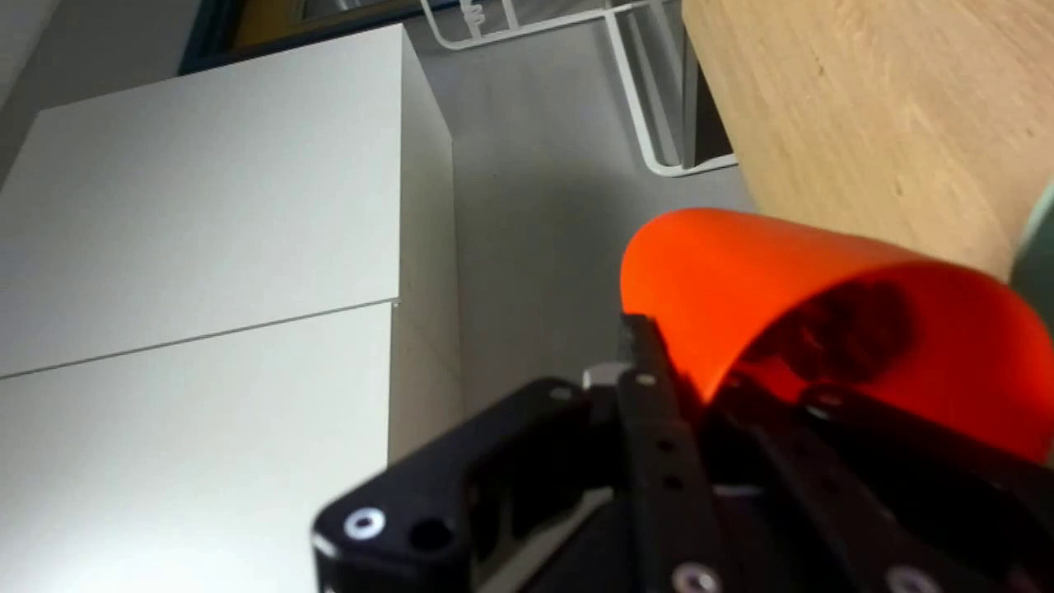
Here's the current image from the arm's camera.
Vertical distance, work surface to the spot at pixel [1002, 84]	0.0 inches.
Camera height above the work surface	7.1 inches.
